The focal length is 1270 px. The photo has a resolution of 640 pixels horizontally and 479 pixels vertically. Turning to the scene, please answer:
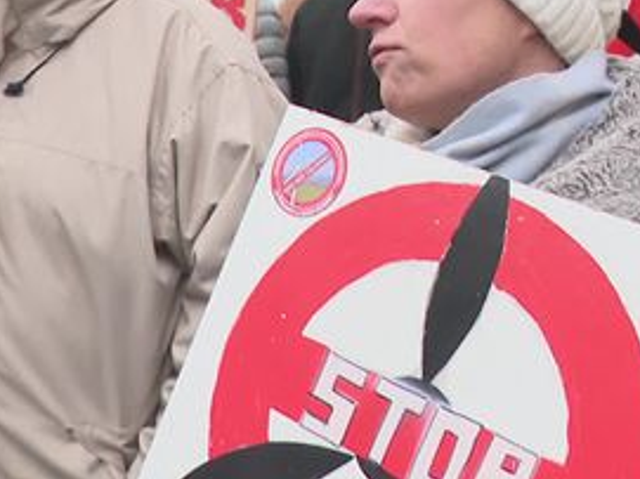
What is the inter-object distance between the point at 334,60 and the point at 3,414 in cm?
242

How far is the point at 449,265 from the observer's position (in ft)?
3.54

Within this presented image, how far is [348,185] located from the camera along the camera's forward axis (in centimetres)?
116

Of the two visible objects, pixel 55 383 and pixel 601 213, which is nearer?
pixel 601 213

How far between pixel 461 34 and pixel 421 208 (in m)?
0.28

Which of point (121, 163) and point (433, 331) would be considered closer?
point (433, 331)

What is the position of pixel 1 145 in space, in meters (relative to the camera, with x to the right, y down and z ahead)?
(-0.46, -0.14, 1.82)

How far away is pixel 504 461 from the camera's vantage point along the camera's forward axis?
3.36 feet

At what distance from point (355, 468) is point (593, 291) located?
26cm

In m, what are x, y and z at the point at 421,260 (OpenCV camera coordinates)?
(0.09, 0.02, 1.09)

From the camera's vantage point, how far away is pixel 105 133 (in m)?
1.82

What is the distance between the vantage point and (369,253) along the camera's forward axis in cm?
113

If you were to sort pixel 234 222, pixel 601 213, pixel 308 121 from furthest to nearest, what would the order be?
pixel 234 222 → pixel 308 121 → pixel 601 213

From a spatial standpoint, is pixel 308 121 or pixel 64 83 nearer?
pixel 308 121

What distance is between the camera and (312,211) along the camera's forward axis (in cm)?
118

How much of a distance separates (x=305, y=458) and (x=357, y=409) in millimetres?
66

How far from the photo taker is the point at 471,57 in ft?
4.27

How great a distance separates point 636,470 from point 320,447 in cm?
28

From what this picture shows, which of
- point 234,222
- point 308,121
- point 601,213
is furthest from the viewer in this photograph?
point 234,222

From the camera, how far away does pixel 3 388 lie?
1.83m

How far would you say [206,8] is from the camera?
198 cm

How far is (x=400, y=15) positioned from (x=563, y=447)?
0.51m

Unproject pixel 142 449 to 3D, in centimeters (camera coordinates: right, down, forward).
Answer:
(-26, 31, 189)
